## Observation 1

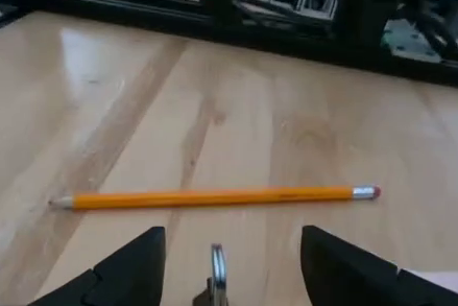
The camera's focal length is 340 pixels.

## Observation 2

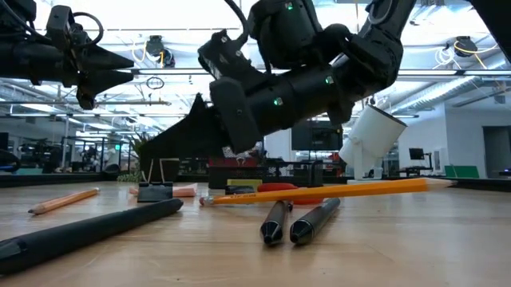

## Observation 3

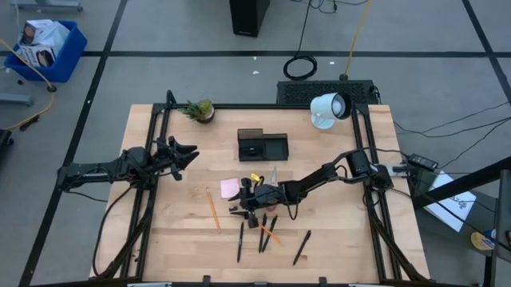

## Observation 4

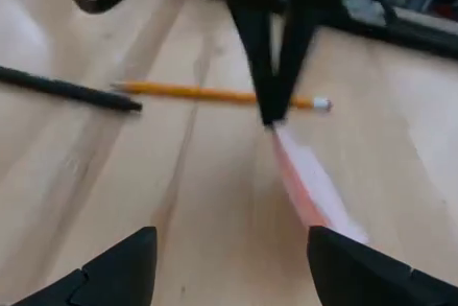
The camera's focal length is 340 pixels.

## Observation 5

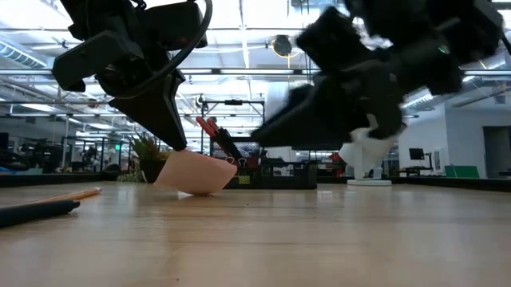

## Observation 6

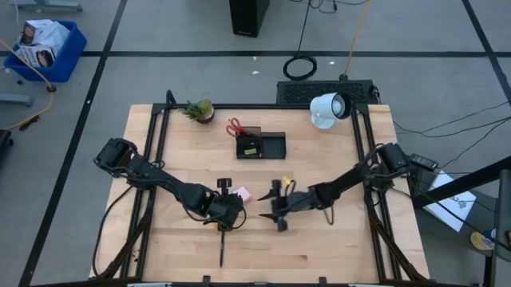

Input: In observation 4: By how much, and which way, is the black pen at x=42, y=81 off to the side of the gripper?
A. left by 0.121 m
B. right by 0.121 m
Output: A
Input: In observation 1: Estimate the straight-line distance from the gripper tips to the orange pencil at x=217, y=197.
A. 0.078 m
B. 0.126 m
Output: A
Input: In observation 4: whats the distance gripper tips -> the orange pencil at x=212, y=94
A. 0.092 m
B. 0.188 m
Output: B
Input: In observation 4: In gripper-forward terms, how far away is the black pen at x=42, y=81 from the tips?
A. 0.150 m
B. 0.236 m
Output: A
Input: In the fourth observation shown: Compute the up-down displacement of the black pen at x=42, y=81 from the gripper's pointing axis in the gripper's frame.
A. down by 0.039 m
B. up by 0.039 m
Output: B
